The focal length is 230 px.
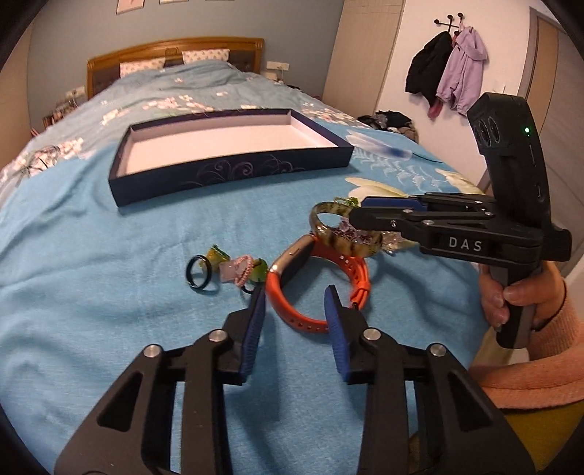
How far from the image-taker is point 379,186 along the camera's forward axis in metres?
0.279

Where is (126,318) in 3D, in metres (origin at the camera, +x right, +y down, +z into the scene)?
(-0.105, 0.052, 0.104)

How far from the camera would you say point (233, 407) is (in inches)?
3.41

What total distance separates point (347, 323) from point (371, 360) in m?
0.022

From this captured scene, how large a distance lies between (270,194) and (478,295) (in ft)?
0.803

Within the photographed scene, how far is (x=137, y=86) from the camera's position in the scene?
103.9cm

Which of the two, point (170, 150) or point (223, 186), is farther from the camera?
point (170, 150)

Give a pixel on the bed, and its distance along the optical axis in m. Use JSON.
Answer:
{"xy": [255, 213], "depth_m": 0.198}

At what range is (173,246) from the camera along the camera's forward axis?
154 mm

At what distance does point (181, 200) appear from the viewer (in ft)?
0.635

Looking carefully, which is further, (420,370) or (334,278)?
(334,278)

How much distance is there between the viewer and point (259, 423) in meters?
0.083

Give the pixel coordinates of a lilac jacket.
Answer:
(461, 69)

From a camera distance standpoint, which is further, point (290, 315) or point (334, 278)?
point (334, 278)

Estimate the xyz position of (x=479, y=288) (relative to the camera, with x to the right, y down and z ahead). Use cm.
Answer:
(19.8, 5.7, 17.5)

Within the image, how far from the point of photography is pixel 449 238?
0.324 feet

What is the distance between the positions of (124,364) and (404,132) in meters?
1.894

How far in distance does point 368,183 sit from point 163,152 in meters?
0.283

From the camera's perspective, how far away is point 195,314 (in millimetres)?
121
